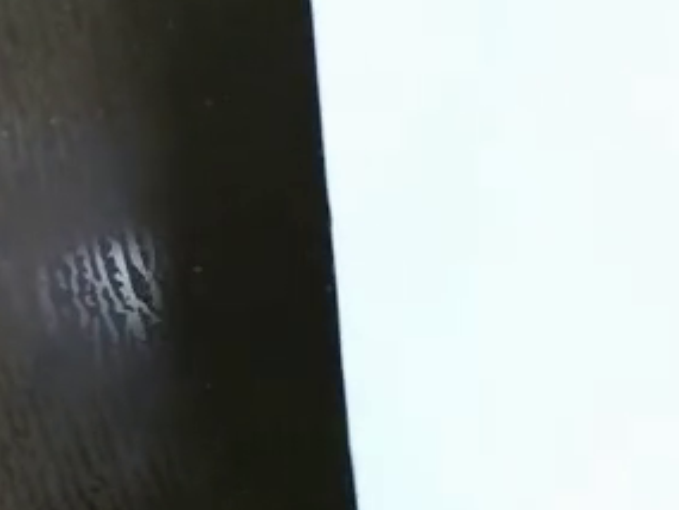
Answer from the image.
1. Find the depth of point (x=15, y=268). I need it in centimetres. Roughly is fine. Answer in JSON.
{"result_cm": 16}
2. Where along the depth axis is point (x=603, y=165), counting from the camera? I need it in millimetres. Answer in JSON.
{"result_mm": 206}
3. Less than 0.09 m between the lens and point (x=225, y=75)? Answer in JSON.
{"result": false}
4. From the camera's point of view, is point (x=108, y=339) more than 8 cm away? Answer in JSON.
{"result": true}
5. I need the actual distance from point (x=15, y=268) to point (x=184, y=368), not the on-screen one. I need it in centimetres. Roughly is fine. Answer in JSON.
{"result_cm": 4}
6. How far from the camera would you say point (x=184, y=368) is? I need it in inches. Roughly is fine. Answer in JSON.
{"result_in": 7}
